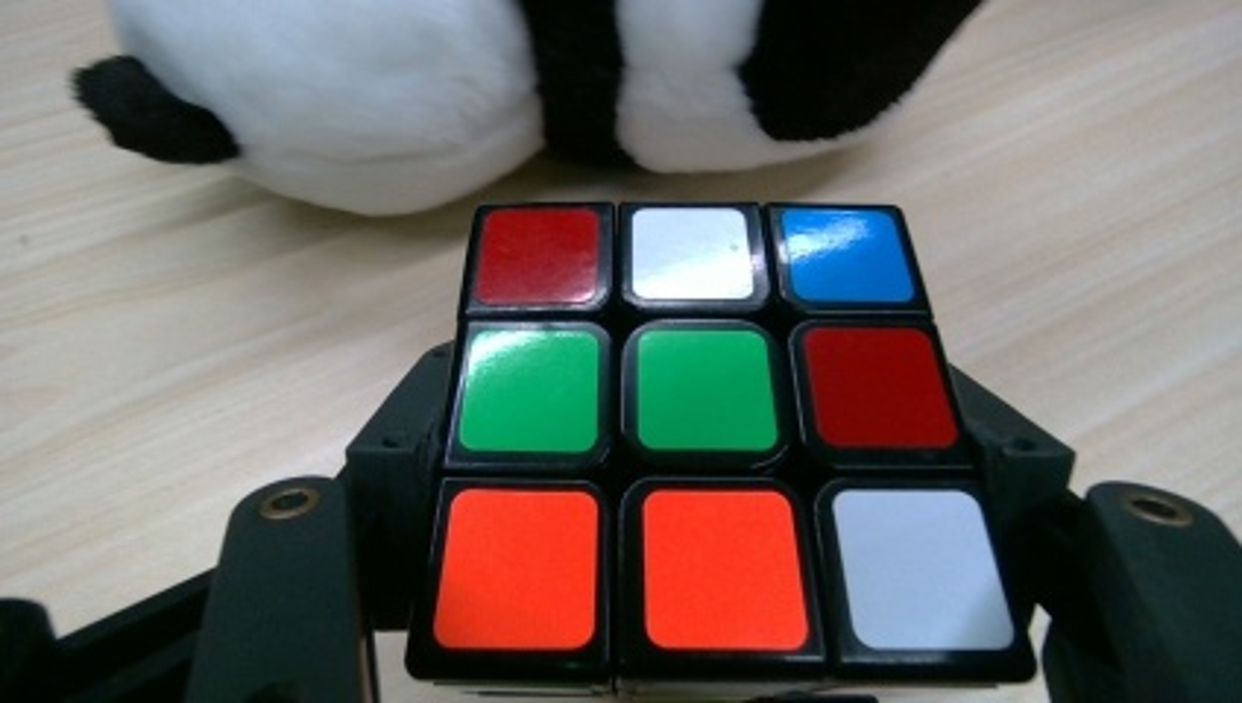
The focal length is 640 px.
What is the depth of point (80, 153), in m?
0.22
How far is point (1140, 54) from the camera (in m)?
0.23
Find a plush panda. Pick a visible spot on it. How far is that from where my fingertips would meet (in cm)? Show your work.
Where the fingertips would meet: pixel (677, 363), depth ≈ 11.2 cm
Plush panda: pixel (373, 103), depth ≈ 13.7 cm
Forward = object depth - fingertip depth = 13.7 - 11.2 = 2.5 cm
Right of the fingertips ≈ -6.4 cm
Down from the fingertips ≈ -5.6 cm
Total distance = sqrt(forward^2 + right^2 + down^2) = sqrt(2.5^2 + (-6.4)^2 + (-5.6)^2) = 8.9 cm
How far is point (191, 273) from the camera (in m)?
0.19
